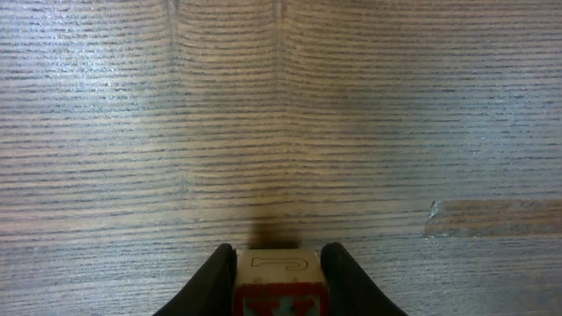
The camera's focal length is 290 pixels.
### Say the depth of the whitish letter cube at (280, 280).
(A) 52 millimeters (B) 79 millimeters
B

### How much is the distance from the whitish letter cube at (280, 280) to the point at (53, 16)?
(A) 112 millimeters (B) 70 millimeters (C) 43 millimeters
A

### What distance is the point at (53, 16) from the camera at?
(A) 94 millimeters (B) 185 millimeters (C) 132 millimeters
A

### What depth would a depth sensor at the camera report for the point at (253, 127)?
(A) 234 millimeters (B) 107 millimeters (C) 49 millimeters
B

